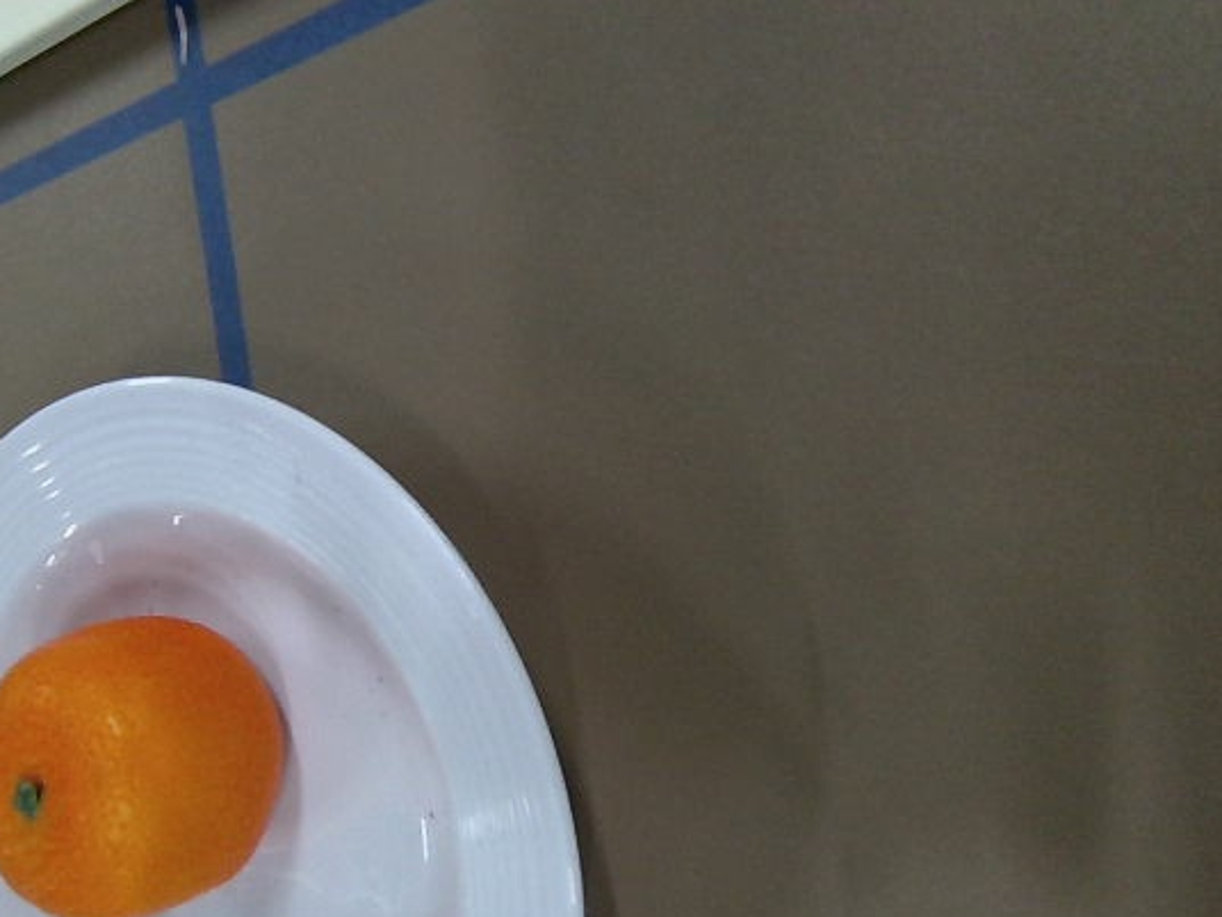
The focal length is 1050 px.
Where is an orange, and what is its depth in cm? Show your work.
Position in the image: (128, 747)
Opposite edges: (61, 636), (192, 898)
Apparent size = √((192 − 61)² + (898 − 636)²) = 293 px
Real size ≈ 6.9 cm
Depth = focal length × real size ÷ apparent size = 1050 × 6.9 ÷ 293 = 24.7 cm
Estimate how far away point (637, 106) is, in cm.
22.1
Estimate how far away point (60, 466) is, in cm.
26.7
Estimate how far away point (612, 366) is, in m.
0.228
